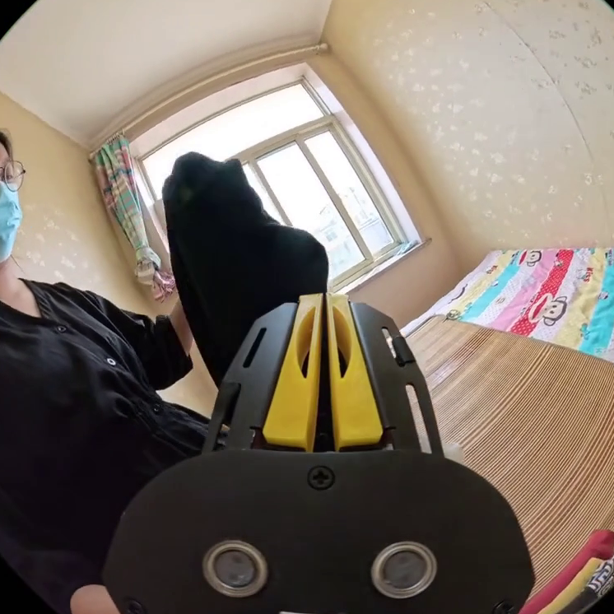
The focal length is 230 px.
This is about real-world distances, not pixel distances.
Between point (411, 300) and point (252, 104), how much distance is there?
2709mm

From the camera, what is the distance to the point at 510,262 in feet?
4.203

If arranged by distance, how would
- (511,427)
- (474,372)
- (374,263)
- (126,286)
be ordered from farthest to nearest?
(374,263) > (126,286) > (474,372) > (511,427)

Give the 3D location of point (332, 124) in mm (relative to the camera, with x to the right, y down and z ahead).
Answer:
(244, -1972, 2029)

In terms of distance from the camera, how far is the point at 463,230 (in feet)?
5.951

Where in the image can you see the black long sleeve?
[230,251]

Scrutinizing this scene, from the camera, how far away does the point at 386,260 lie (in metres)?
2.156

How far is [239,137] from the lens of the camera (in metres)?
1.987

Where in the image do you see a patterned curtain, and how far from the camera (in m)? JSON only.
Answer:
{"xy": [123, 202], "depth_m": 1.493}

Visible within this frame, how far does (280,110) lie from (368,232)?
169.0cm

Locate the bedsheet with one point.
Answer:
(599, 309)

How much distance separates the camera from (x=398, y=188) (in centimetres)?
193.2

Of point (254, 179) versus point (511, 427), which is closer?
point (511, 427)

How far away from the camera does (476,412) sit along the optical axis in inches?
26.76

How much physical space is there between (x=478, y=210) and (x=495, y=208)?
0.180 metres

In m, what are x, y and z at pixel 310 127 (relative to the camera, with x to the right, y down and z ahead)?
(0.012, -1.912, 2.022)

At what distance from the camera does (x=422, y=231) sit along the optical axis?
6.598 ft

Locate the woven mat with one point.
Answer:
(567,433)

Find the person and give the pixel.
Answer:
[48, 391]

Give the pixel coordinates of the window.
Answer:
[295,176]

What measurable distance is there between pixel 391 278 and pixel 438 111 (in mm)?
1524

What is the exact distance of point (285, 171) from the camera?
6.889ft

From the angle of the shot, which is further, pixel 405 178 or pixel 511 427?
pixel 405 178
